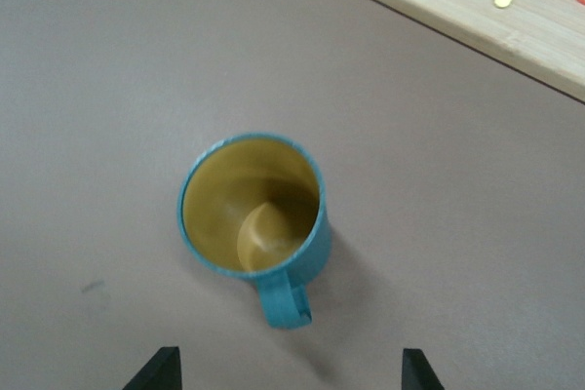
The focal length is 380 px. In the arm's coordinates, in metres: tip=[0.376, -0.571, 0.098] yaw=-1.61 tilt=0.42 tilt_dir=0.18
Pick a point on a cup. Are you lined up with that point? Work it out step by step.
Cup: pixel (252, 211)
Going straight down, the gripper lands at: (317, 363)
Gap right in the picture ≈ -0.050 m
Gap up in the picture ≈ 0.115 m
Picture right, in the arm's axes = (cos(yaw), sin(yaw)) = (cos(-1.61), sin(-1.61)) = (-0.039, -0.999)
Picture up, in the arm's axes = (-sin(yaw), cos(yaw)) = (0.999, -0.039)
Move = gap right × picture right + gap up × picture up = -0.050 × (-0.039, -0.999) + 0.115 × (0.999, -0.039) = (0.117, 0.045) m
Goal = tip + move = (0.376, -0.571) + (0.117, 0.045) = (0.493, -0.526) m
Length of the move = √(0.117² + 0.045²) = 0.125 m
Lined up (within 0.02 m)? 0.125 ≥ 0.02, so no
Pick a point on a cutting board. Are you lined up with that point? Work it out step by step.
Cutting board: pixel (564, 43)
Going straight down, the gripper lands at: (317, 363)
Gap right in the picture ≈ 0.208 m
Gap up in the picture ≈ 0.242 m
Picture right, in the arm's axes = (cos(yaw), sin(yaw)) = (cos(-1.61), sin(-1.61)) = (-0.039, -0.999)
Picture up, in the arm's axes = (-sin(yaw), cos(yaw)) = (0.999, -0.039)
Move = gap right × picture right + gap up × picture up = 0.208 × (-0.039, -0.999) + 0.242 × (0.999, -0.039) = (0.234, -0.217) m
Goal = tip + move = (0.376, -0.571) + (0.234, -0.217) = (0.610, -0.788) m
Length of the move = √(0.234² + (-0.217)²) = 0.319 m
Lined up (within 0.02 m)? 0.319 ≥ 0.02, so no
